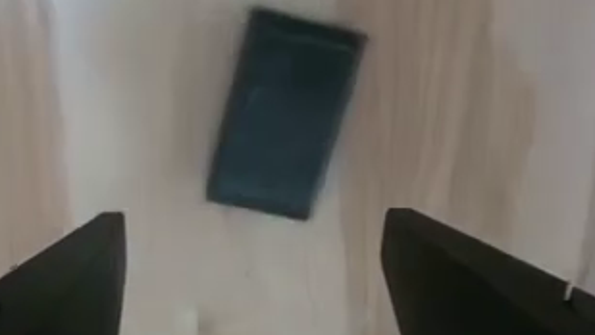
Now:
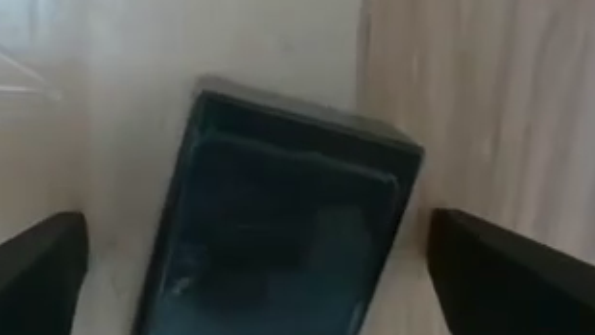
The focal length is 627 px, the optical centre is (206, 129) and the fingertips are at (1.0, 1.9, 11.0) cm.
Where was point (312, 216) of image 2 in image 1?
[311, 68]
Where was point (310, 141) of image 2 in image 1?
[309, 31]
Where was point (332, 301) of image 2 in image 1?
[321, 114]
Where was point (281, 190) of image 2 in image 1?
[295, 55]
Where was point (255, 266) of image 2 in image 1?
[282, 96]
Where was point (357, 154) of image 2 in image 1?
[331, 37]
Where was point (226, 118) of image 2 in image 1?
[266, 19]
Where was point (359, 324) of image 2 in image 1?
[336, 129]
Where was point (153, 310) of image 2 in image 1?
[231, 122]
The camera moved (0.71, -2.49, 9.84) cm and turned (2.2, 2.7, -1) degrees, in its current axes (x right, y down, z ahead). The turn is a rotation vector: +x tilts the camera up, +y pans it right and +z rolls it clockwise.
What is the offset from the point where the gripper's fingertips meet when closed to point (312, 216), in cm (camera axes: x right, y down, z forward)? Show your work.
Same point in image 1: (311, 68)
Lens distortion: small
With the camera's turn undone = (311, 68) rotated by (-2.2, -2.7, 1) degrees = (281, 94)
Shift in y = 94 - 216 = -122 px
Pixels from centre = 94 - 129 = -35 px
Depth = (focal length · move down - pixels from centre · move ahead) / shift = (627 · (-2.49) - (-35) · 9.84) / (-122) = (-1561.23 - (-344.4)) / (-122) = -1216.83 / (-122) = 10.0 cm
Right of the camera = (x - centre x) · depth / focal length = (312 - 206) · 10.0 / 627 = 1.7 cm
Down from the camera = (y - centre y) · depth / focal length = (216 - 129) · 10.0 / 627 = 1.4 cm
From the fingertips = (right, down, depth) - fingertips = (1.7, 1.4, 10.0) - (1.0, 1.9, 11.0) = (0.7, -0.5, -1.0) cm
Between the fingers? yes
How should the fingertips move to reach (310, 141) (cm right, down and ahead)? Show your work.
Same point in image 1: (309, 31)
Lens distortion: small
With the camera's turn undone = (309, 31) rotated by (-2.2, -2.7, 1) degrees = (280, 58)
Shift in y = 58 - 141 = -83 px
Pixels from centre = 58 - 129 = -71 px
Depth = (focal length · move down - pixels from centre · move ahead) / shift = (627 · (-2.49) - (-71) · 9.84) / (-83) = (-1561.23 - (-698.64)) / (-83) = -862.59 / (-83) = 10.4 cm
Right of the camera = (x - centre x) · depth / focal length = (310 - 206) · 10.4 / 627 = 1.7 cm
Down from the camera = (y - centre y) · depth / focal length = (141 - 129) · 10.4 / 627 = 0.2 cm
From the fingertips = (right, down, depth) - fingertips = (1.7, 0.2, 10.4) - (1.0, 1.9, 11.0) = (0.7, -1.7, -0.6) cm
Between the fingers? maybe
